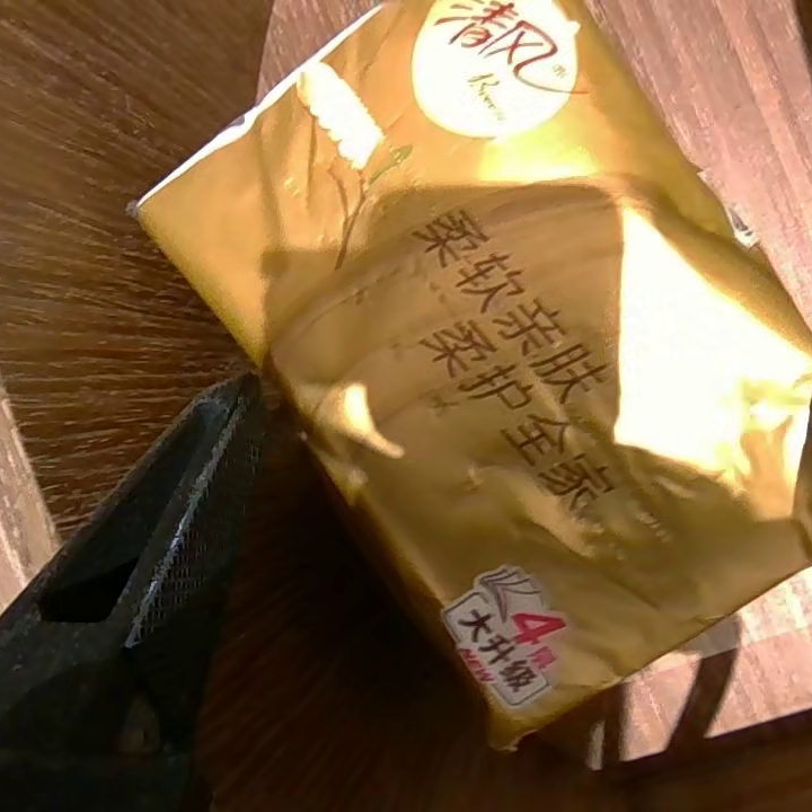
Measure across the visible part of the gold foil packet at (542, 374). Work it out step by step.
True size ≈ 12.5 cm
Opposite edges: (323, 50), (711, 623)
Size in pixels = √((711 - 323)² + (623 - 50)²) = 692 px
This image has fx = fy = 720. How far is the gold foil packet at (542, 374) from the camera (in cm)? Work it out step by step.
Distance = focal length × true size / size in pixels = 720 × 12.5 / 692 = 13.0 cm
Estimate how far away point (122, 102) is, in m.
0.153
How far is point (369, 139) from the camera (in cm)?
12.9
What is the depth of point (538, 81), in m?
0.123
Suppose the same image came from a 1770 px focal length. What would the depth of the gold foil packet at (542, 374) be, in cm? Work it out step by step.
Distance = focal length × true size / size in pixels = 1770 × 12.5 / 692 = 32.0 cm
